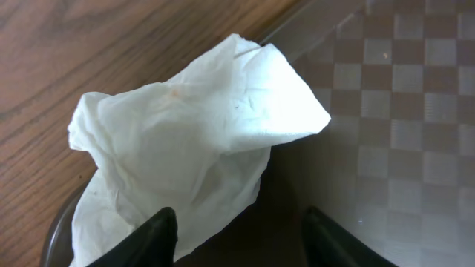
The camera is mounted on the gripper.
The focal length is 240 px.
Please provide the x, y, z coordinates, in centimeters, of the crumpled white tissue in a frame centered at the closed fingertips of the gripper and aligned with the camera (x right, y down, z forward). (-1.4, -3.1, -0.2)
